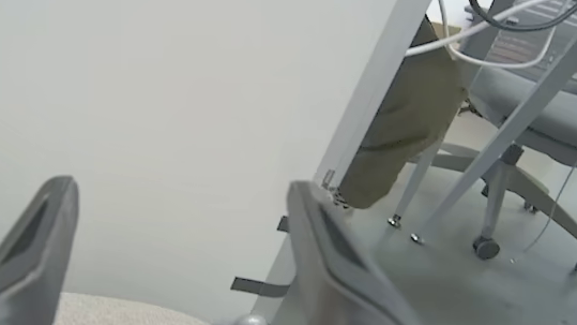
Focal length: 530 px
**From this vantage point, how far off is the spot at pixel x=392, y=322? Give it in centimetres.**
about 8.0 cm

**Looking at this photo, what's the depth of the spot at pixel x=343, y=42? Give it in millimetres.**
about 509 mm

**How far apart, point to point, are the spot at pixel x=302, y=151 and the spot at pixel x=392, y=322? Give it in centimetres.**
about 47.8 cm

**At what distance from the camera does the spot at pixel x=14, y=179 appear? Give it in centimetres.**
about 48.8 cm

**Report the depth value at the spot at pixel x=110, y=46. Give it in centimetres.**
about 45.3 cm

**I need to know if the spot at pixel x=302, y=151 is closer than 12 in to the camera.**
no

